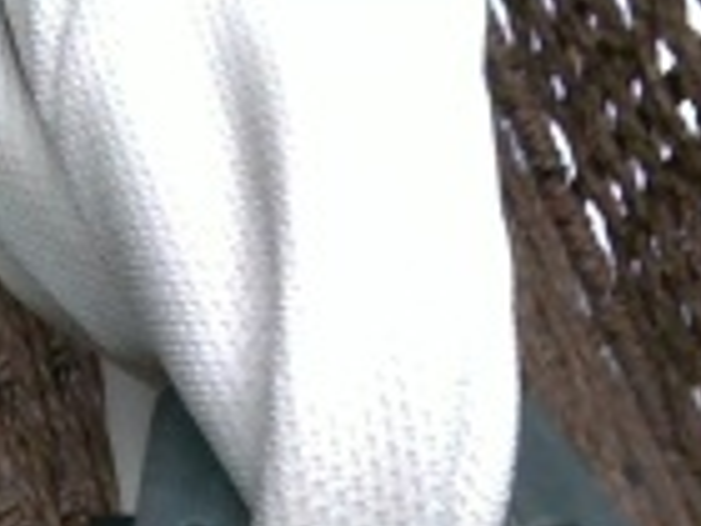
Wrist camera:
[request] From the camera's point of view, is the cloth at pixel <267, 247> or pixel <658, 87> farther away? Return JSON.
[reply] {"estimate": "pixel <658, 87>"}
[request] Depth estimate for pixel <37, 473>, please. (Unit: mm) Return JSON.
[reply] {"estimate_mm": 176}
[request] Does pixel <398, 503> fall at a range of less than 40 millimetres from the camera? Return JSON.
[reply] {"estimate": false}
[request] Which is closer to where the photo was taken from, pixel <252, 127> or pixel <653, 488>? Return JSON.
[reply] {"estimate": "pixel <252, 127>"}
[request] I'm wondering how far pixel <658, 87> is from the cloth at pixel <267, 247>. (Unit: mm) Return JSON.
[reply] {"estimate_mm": 117}
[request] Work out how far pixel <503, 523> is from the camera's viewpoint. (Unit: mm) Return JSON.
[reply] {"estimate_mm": 81}
